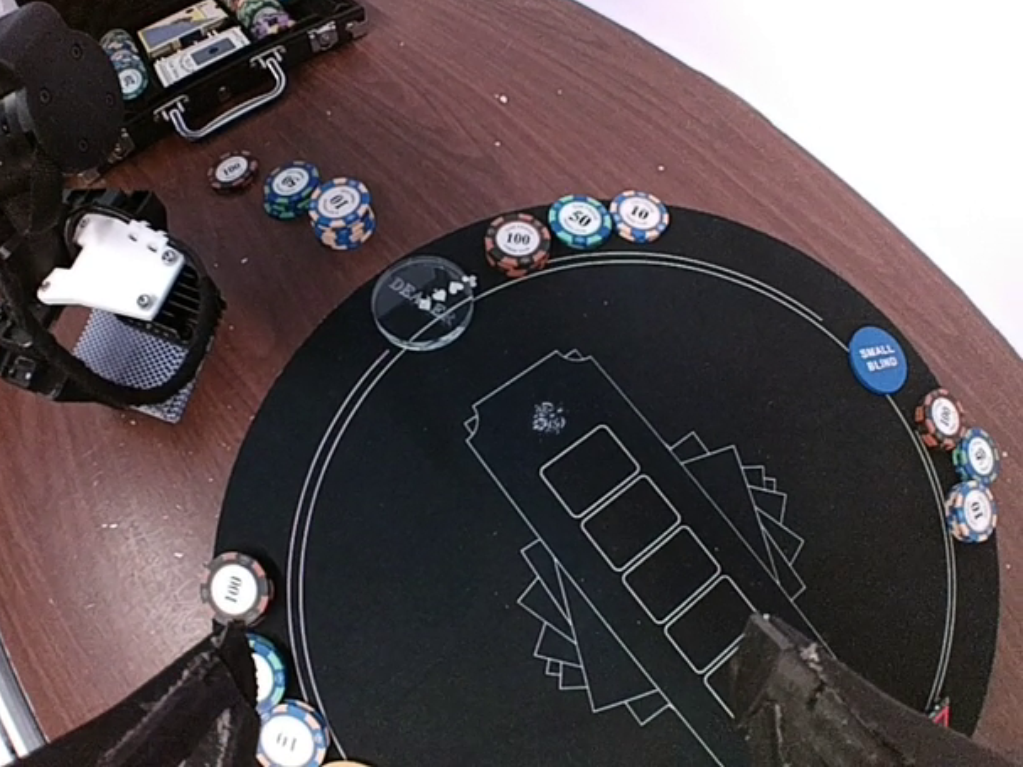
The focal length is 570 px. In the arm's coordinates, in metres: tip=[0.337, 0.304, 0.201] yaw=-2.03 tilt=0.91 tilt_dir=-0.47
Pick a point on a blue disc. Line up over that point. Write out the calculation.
Blue disc: pixel (878, 361)
Going straight down, the gripper lands at: (495, 649)
Offset right in the picture ≈ 0.257 m
Offset up in the picture ≈ 0.152 m
Picture right, in the arm's axes = (cos(yaw), sin(yaw)) = (cos(-2.03), sin(-2.03)) = (-0.443, -0.896)
Picture up, in the arm's axes = (-sin(yaw), cos(yaw)) = (0.896, -0.443)
Move = offset right × picture right + offset up × picture up = 0.257 × (-0.443, -0.896) + 0.152 × (0.896, -0.443) = (0.022, -0.298) m
New position = tip + move = (0.337, 0.304) + (0.022, -0.298) = (0.359, 0.006) m
Distance to move = √(0.022² + (-0.298)²) = 0.299 m
Lined up before the move (within 0.02 m)? 0.299 ≥ 0.02, so no
